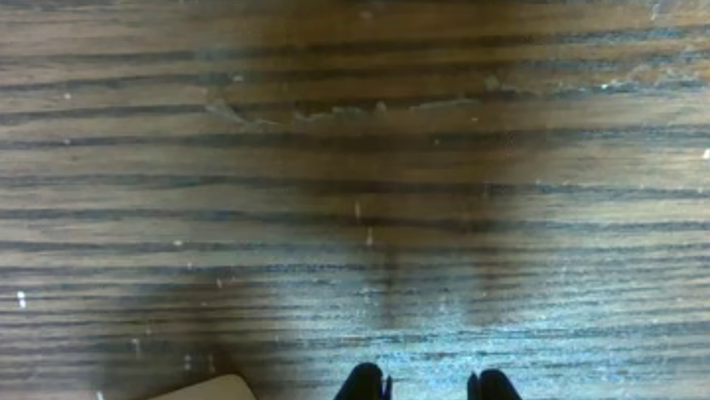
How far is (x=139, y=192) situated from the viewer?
10.8 centimetres

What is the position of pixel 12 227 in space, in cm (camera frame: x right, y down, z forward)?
(-5.5, 0.4, 11.4)

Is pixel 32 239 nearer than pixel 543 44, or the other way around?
pixel 543 44

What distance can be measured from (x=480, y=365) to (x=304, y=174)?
45 millimetres

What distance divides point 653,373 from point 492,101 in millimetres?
57

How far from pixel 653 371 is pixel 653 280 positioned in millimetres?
18

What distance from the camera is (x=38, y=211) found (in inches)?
4.41

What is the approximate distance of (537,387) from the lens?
0.11 metres

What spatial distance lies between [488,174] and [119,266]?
2.49 inches

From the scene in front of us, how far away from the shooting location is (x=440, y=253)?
4.12 inches

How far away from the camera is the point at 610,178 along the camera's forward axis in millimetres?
96

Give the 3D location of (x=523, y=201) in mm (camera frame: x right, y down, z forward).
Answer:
(27, 0, 99)

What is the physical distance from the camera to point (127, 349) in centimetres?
12.0

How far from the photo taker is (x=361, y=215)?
4.10 inches

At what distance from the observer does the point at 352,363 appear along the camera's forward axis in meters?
0.12

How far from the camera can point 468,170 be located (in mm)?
99

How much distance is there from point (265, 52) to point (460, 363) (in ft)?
0.20

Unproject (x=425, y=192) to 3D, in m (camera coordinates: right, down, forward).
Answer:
(0.011, -0.001, 0.101)

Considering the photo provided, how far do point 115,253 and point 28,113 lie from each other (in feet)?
0.08
